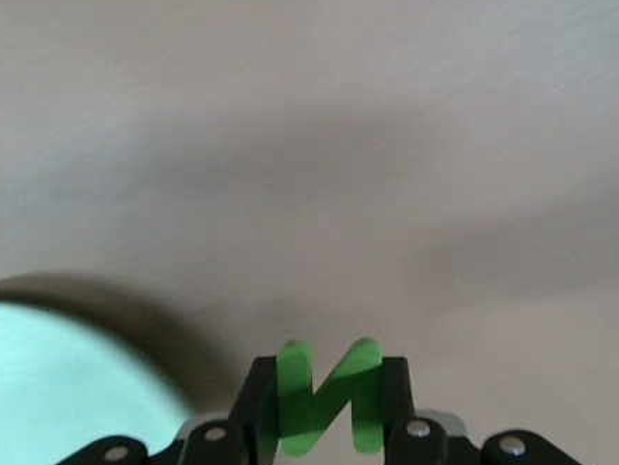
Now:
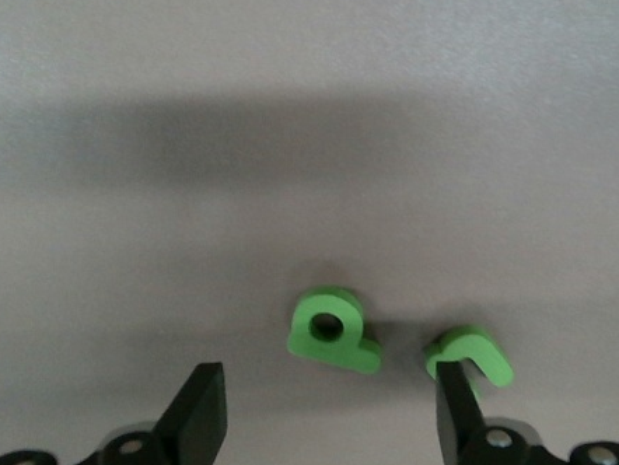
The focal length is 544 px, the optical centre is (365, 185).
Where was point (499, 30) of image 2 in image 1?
out of view
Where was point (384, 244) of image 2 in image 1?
out of view
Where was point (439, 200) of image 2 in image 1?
out of view
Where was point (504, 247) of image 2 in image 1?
out of view
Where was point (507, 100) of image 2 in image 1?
out of view
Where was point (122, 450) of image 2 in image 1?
on the gripper
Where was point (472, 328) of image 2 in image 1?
out of view
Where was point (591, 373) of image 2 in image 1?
out of view
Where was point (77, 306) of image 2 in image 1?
out of view
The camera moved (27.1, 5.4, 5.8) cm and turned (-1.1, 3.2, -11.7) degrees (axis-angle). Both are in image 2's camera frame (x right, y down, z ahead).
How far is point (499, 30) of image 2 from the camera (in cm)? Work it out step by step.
In image 1: out of view, so can't triangulate
Estimated depth: about 16.8 cm
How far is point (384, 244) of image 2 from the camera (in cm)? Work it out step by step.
In image 1: out of view, so can't triangulate
Estimated depth: about 18.0 cm
